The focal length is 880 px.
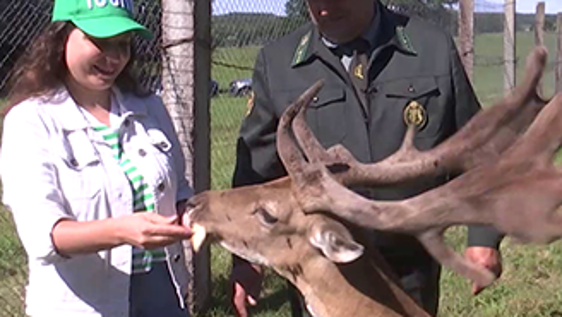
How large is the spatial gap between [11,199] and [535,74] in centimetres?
196

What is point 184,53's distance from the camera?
582cm

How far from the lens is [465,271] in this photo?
10.7 ft

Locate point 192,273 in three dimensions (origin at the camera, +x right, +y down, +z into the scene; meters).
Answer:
(-0.63, 0.83, 6.35)

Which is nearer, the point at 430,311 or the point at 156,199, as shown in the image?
the point at 156,199

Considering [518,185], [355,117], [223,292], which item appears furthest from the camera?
[223,292]

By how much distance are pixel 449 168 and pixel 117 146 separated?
132 centimetres

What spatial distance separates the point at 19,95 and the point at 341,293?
1453 millimetres

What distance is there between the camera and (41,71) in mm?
3324

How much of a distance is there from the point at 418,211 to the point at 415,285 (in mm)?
877

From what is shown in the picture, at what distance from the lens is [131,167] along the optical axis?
336 cm

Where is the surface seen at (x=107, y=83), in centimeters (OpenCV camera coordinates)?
(-65, -28, 337)

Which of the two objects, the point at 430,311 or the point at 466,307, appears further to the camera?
the point at 466,307

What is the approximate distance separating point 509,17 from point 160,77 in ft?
29.3

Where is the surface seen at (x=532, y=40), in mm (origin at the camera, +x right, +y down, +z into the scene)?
(6024, -2838, 20808)

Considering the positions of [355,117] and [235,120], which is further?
[235,120]

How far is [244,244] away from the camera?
3.66 metres

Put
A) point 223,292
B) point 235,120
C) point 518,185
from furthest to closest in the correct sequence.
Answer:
point 235,120 → point 223,292 → point 518,185

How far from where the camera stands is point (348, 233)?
340cm

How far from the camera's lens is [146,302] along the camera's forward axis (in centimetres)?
342

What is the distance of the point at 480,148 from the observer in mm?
3505

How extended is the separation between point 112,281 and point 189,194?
68 cm

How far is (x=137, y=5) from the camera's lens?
680 centimetres
